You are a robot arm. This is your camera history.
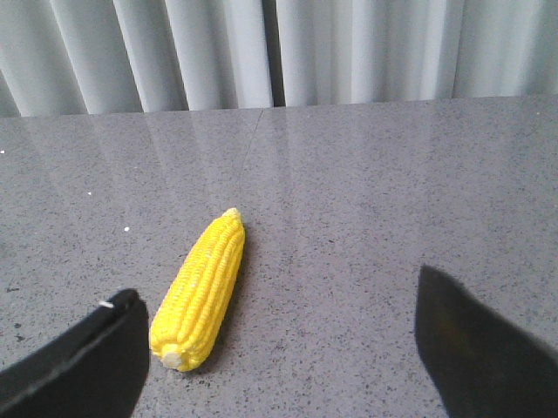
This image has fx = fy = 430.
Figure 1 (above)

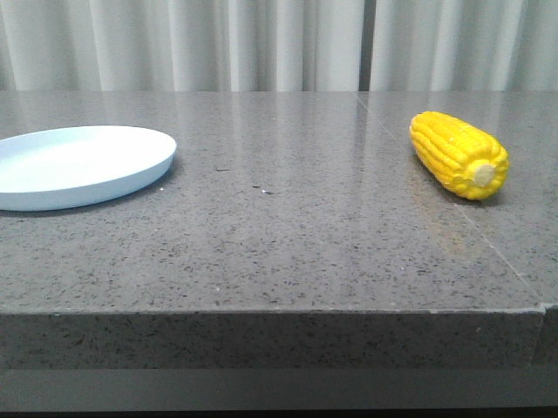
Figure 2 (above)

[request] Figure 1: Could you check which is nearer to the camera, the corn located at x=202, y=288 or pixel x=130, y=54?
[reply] The corn located at x=202, y=288.
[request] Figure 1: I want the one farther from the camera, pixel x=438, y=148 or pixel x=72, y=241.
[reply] Pixel x=438, y=148.
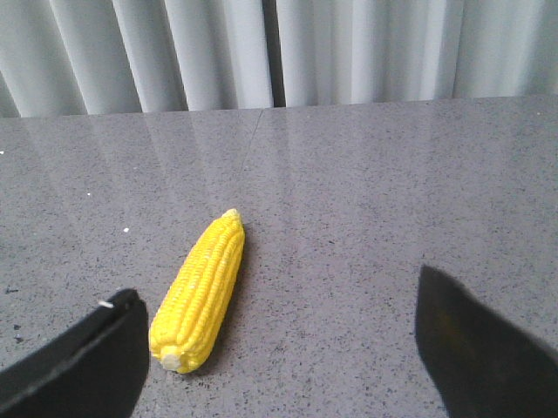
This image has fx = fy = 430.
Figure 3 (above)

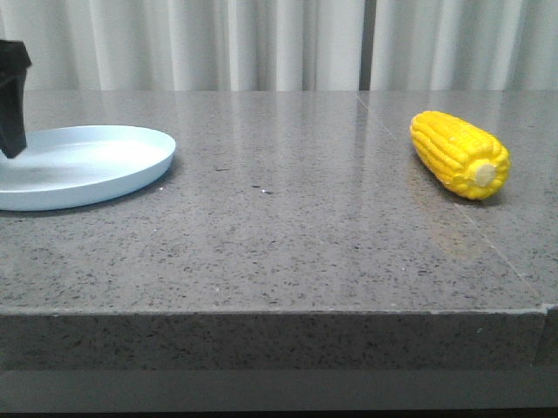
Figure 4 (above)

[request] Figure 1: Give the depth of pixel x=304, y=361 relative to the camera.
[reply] 33.0cm.
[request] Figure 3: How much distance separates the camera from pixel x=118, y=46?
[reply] 75.9cm.
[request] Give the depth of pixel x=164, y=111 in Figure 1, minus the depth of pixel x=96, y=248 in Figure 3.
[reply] 33.7cm.
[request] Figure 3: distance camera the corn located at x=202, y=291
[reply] 33.4cm.
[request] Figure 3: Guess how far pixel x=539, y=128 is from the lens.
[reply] 59.7cm.
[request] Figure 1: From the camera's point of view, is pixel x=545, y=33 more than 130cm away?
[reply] No.
